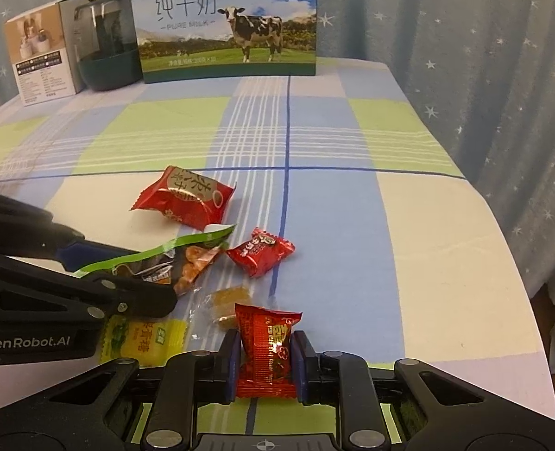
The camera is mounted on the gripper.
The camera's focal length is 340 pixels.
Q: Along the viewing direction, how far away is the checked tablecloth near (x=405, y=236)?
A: about 23 cm
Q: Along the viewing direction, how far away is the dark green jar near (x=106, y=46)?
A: about 46 cm
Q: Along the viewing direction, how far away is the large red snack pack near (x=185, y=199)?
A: about 23 cm
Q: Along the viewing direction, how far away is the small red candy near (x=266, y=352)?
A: about 13 cm
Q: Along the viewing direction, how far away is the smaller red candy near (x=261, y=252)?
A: about 20 cm
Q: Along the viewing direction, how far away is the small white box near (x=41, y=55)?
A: about 46 cm
